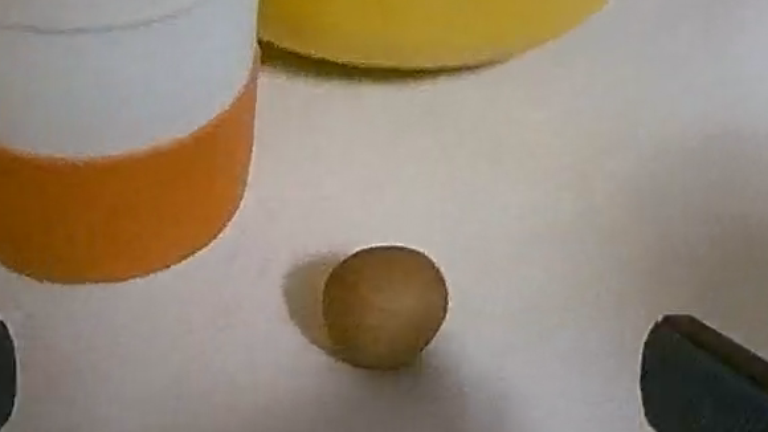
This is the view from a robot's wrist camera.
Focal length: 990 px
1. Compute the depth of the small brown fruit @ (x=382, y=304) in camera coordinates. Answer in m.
0.206 m
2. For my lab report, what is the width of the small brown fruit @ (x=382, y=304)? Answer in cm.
2.8 cm
